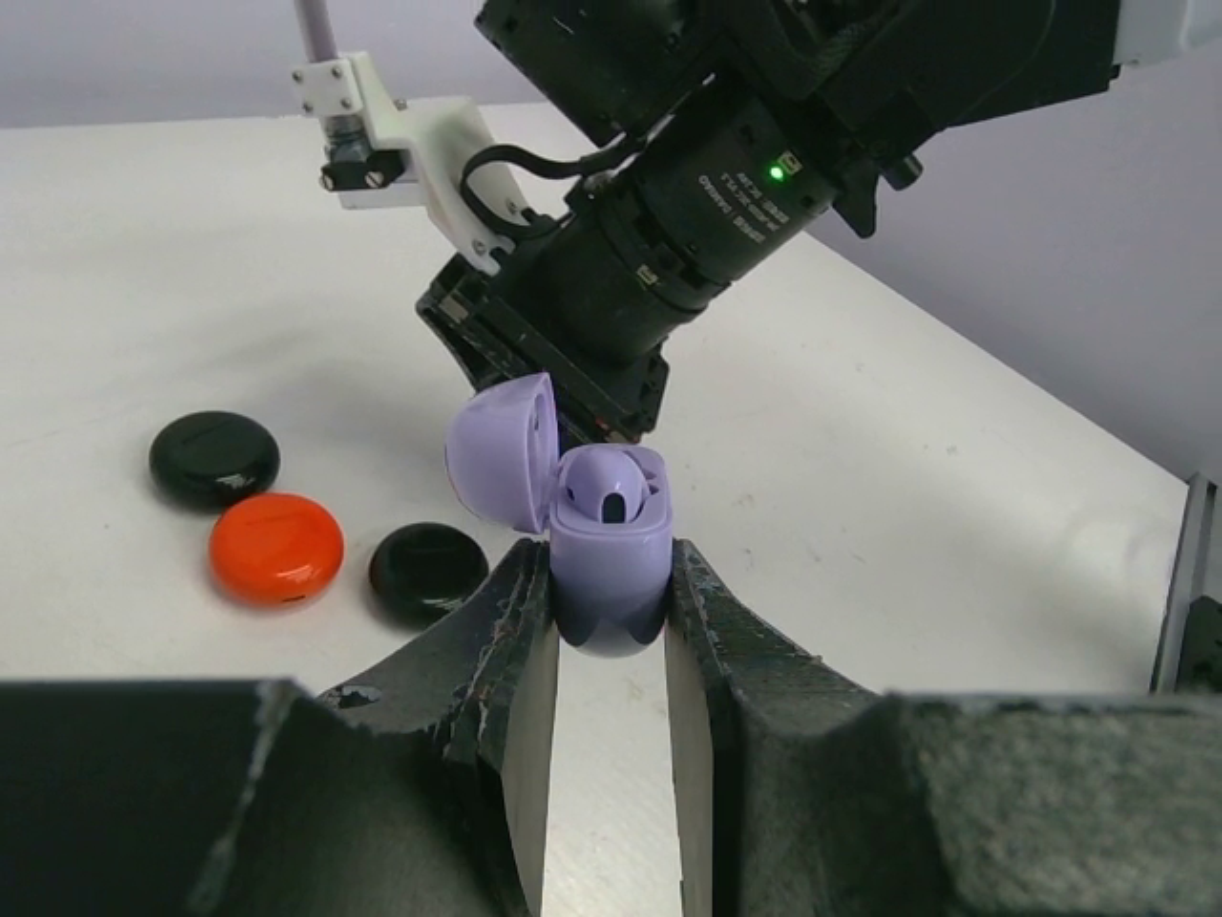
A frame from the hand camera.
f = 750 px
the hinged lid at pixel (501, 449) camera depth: 11.8 centimetres
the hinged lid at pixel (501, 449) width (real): 2.0 centimetres
